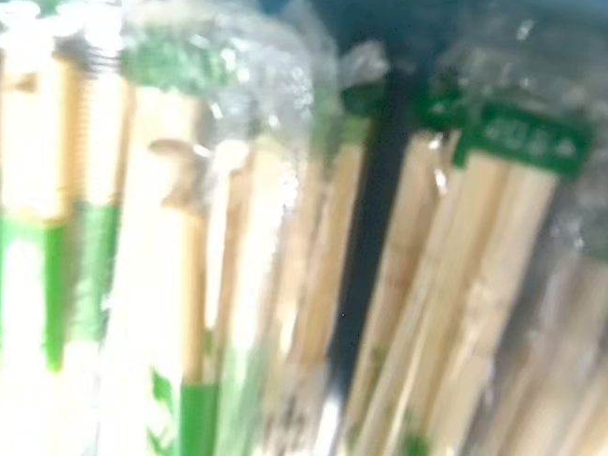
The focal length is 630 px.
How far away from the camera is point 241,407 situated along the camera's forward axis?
101mm

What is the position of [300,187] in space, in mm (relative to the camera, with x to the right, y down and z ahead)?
(-1, -5, 90)

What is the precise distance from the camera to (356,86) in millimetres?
87

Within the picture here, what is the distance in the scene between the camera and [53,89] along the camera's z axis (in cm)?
8.5

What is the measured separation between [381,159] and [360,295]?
19mm

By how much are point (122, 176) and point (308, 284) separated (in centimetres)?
3.2

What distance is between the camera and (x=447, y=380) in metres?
0.093

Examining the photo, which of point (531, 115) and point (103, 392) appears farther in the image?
point (103, 392)

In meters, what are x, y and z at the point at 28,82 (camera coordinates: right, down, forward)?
(-0.041, -0.020, 0.086)

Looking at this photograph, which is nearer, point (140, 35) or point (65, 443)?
point (140, 35)

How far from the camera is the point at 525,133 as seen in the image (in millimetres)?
83

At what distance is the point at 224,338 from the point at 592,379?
0.164ft

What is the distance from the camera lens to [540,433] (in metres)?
0.096

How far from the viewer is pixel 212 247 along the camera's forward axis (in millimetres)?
92

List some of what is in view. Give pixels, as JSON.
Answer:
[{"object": "green band", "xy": [186, 436]}]

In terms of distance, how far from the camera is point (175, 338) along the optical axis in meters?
0.095
